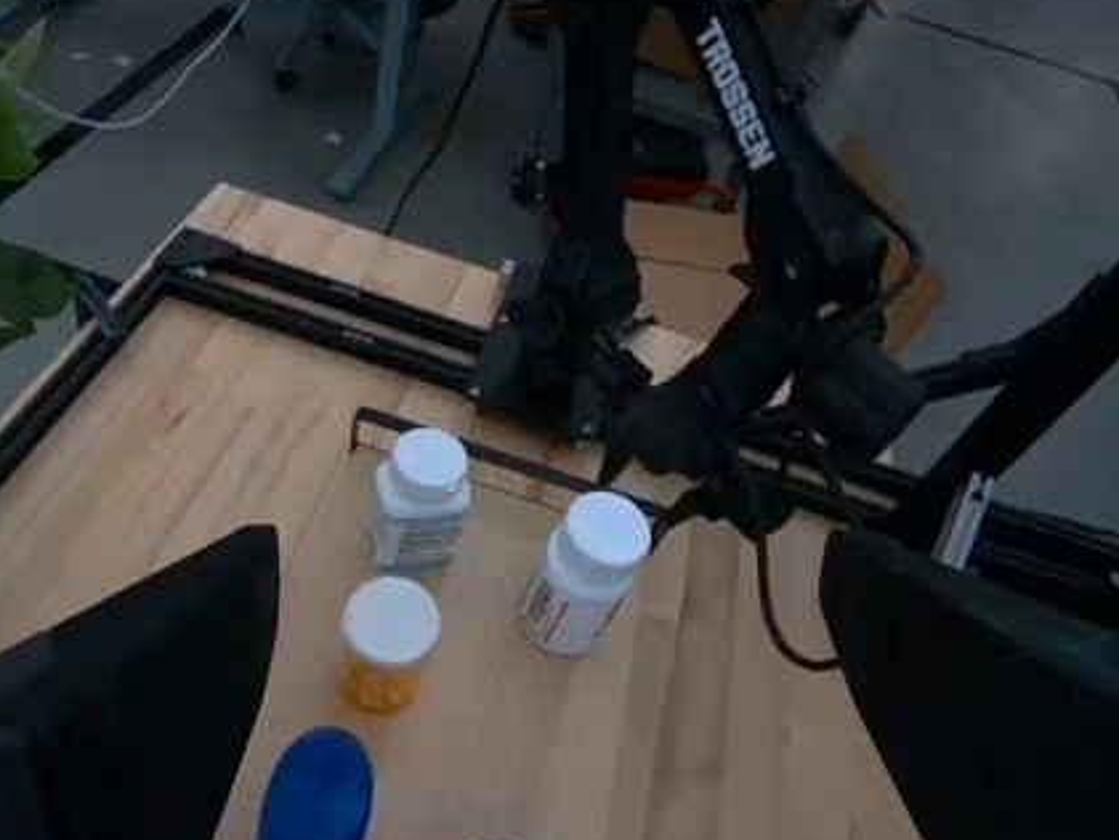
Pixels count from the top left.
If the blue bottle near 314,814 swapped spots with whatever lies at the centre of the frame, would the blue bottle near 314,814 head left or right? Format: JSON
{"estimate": "right"}

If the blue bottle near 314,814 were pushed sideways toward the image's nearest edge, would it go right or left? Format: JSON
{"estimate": "left"}

